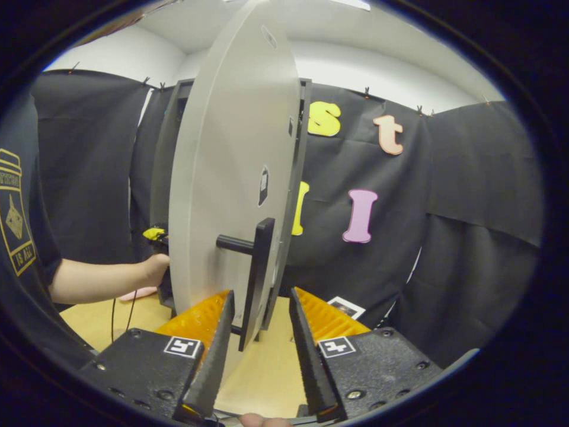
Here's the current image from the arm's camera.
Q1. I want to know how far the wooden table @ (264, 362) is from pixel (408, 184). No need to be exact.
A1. 104 centimetres.

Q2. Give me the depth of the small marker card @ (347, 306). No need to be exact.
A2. 66 centimetres.

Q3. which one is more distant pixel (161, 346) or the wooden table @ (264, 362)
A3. The wooden table @ (264, 362).

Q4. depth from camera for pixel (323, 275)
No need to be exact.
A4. 89 centimetres.

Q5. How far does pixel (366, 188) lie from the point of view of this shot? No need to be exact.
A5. 86 centimetres.

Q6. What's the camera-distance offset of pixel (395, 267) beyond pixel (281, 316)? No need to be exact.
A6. 18 centimetres.

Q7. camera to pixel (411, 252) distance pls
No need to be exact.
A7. 87 centimetres.

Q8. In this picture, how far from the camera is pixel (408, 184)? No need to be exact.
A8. 84 centimetres.

